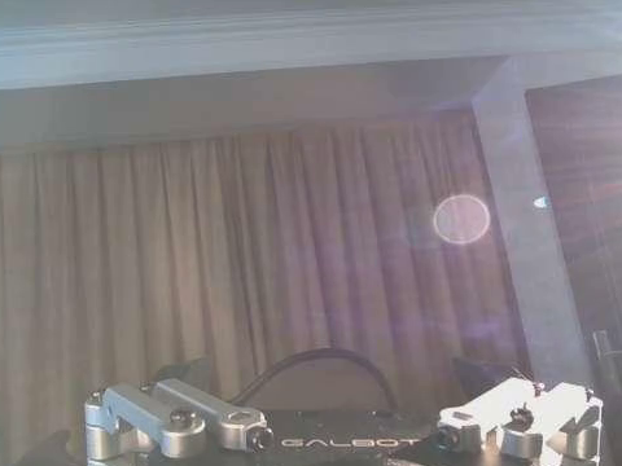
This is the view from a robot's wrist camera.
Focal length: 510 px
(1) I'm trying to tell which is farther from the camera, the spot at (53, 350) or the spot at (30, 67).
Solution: The spot at (53, 350) lies farther out.
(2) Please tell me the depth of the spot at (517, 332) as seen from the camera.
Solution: The camera is 2.76 m from the spot at (517, 332).
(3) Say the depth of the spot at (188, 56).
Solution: Approximately 2.12 m.
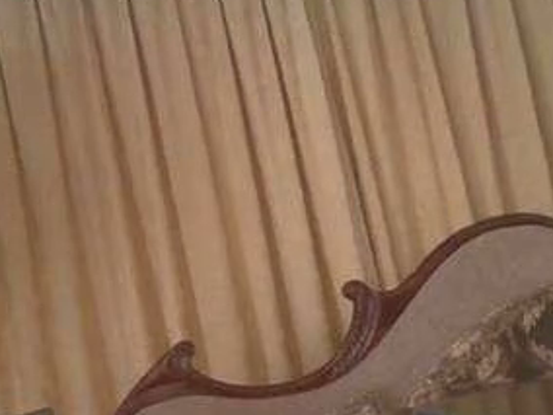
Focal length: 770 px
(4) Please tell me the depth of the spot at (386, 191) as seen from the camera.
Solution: The camera is 2.99 m from the spot at (386, 191).
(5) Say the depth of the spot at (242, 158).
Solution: Approximately 2.88 m.
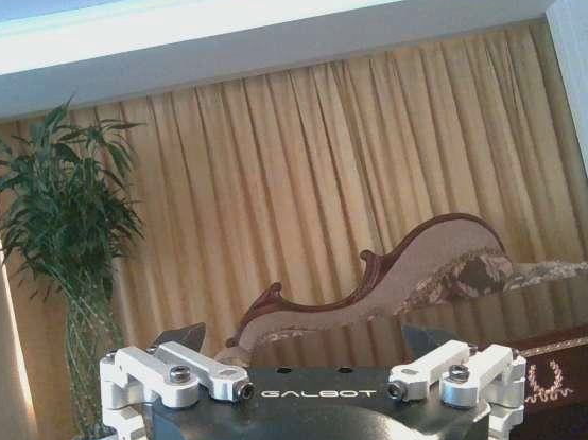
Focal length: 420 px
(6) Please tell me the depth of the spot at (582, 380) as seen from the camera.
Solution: The camera is 0.82 m from the spot at (582, 380).
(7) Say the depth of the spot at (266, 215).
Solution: Approximately 2.92 m.
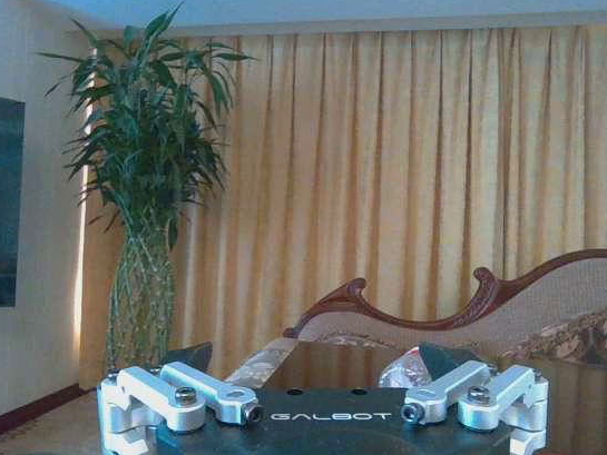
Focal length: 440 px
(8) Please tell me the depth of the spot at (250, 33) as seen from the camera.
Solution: The camera is 2.72 m from the spot at (250, 33).
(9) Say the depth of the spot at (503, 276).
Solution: Approximately 2.44 m.
